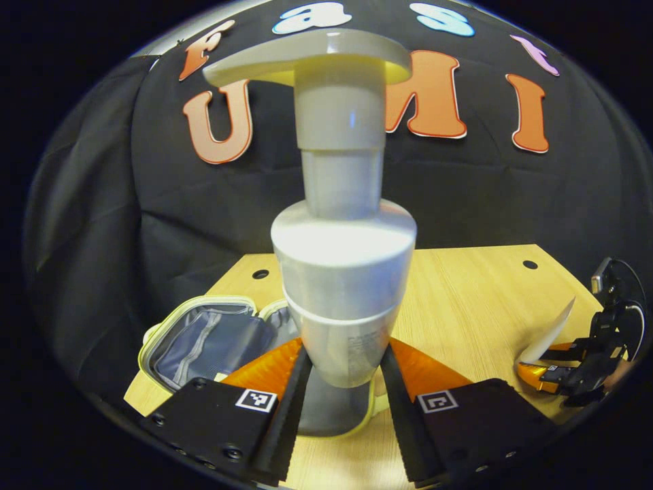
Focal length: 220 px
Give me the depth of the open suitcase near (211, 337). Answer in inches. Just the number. 14.9
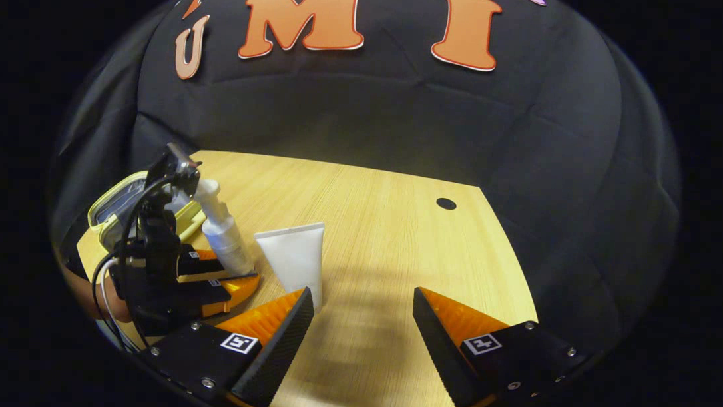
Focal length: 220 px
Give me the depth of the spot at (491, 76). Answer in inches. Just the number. 12.5
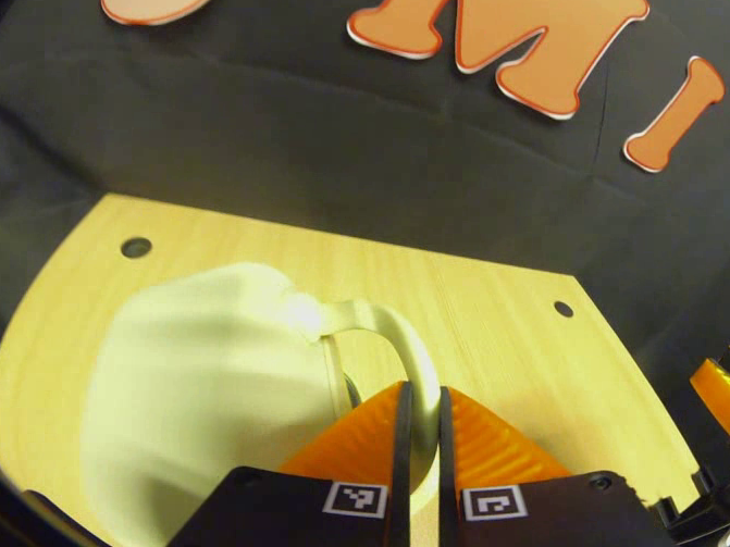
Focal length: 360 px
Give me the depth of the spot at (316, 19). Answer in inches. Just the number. 12.0
